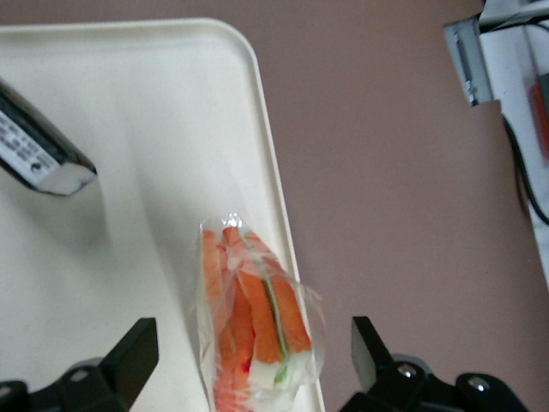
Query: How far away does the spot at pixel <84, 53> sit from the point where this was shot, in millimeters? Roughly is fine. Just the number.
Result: 216
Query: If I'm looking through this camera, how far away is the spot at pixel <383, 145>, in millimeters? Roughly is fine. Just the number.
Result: 278
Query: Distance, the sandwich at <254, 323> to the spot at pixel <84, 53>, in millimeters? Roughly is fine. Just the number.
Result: 205
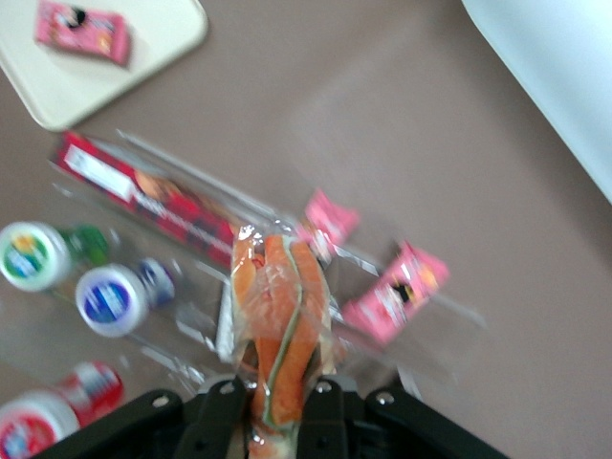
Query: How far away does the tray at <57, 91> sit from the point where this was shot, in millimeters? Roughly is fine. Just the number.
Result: 486
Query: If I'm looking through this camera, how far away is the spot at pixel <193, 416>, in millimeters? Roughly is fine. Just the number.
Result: 98
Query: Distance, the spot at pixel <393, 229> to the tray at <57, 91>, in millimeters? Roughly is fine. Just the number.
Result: 481
